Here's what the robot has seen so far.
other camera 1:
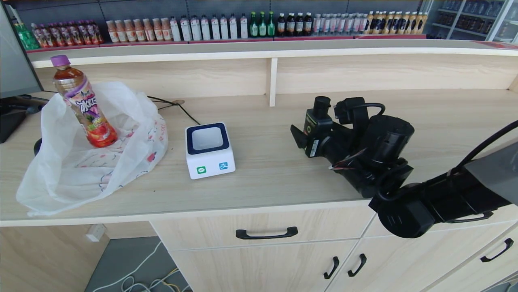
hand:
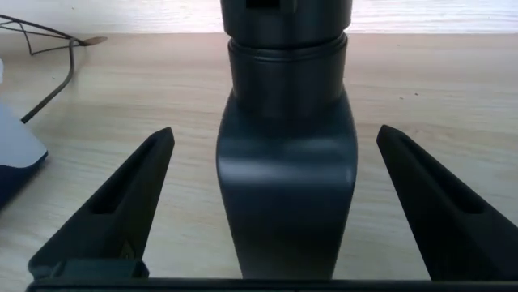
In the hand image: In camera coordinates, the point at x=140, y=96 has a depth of 0.27 meters.
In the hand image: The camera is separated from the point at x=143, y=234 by 0.09 meters.
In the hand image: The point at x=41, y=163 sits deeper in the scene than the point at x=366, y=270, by 0.09 meters.
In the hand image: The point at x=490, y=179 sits 0.15 meters from the camera.
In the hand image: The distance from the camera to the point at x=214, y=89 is 0.26 meters.
